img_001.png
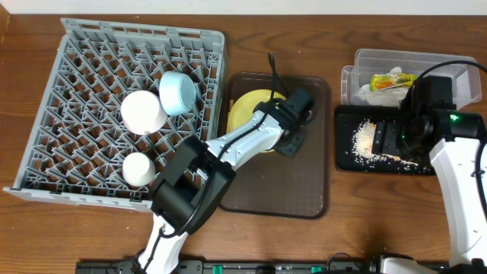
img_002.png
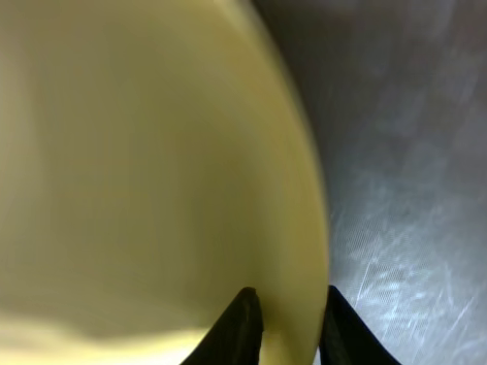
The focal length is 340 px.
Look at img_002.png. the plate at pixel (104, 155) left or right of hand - Left.
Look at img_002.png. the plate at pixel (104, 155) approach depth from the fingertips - 0.009 m.
